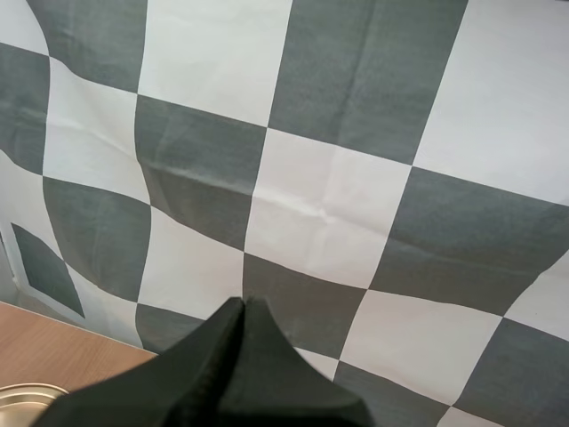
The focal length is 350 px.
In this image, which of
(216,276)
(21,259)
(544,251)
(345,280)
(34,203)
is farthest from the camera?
(21,259)

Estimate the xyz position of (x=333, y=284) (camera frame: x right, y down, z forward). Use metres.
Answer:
(0.057, 0.081, 0.417)

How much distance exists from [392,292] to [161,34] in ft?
1.27

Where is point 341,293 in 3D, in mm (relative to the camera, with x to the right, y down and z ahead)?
(68, 94, 425)

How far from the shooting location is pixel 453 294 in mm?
385

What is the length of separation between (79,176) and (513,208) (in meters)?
0.53

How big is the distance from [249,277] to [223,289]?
0.185ft

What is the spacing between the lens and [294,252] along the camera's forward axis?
411 mm

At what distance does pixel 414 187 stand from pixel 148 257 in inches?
14.92

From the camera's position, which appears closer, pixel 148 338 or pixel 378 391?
pixel 378 391

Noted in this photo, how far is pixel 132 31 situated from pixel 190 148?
0.457ft

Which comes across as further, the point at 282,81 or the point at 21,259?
the point at 21,259

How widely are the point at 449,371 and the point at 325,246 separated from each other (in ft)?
0.77

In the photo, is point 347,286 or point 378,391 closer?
point 347,286

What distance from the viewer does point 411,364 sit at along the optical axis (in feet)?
1.49

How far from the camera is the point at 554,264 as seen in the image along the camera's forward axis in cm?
33.3

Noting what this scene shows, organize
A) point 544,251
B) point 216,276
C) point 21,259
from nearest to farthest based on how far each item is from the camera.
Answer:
point 544,251 → point 216,276 → point 21,259

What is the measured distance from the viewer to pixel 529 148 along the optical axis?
0.995ft

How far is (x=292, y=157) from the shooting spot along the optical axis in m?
0.38

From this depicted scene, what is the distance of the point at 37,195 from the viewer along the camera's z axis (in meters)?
0.51

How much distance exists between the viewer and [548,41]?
11.24 inches

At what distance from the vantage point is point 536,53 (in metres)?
0.29

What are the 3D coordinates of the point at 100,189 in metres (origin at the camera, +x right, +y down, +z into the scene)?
(-0.262, -0.040, 0.483)
